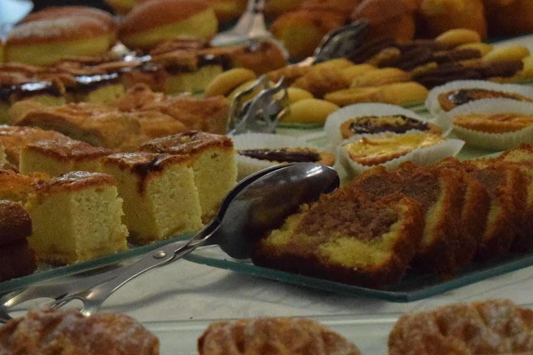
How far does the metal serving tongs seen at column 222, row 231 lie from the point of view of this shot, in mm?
897
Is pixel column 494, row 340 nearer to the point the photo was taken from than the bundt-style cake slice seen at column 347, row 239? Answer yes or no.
yes
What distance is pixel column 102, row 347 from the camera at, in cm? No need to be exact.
74
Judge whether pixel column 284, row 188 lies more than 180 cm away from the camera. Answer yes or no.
no
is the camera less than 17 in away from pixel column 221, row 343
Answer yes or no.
no
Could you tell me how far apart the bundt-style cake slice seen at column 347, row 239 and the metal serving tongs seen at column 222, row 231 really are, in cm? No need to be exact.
7
